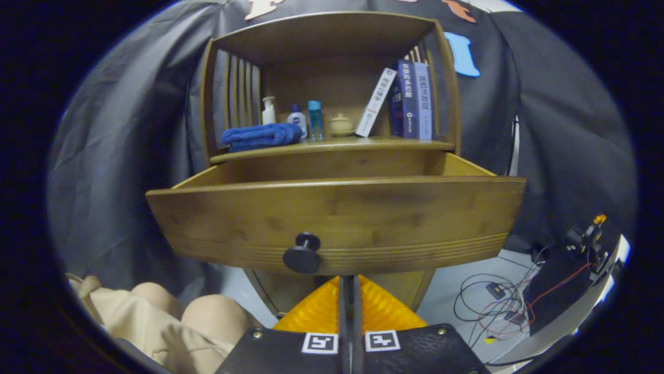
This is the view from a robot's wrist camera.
What distance is the drawer at (343,219) from the camera at (cm)? Round it. Leave out the unit. 21
Let me know the depth of the surface at (286,131). I need it in cm. Round it. Leave out the unit. 43
How far is it from the little rounded ceramic pot at (341,124) over to the surface at (361,128) (cm)? Round it. Leave out the unit. 8
Any idea how far the surface at (285,110) is from the drawer at (343,219) (cm)? Round it. Leave out the unit. 62
Is it the little rounded ceramic pot at (341,124) or the surface at (343,181) that's closer to the camera? surface at (343,181)
Camera-to-surface at (381,79) range (cm)? Round it. Leave out the unit. 47
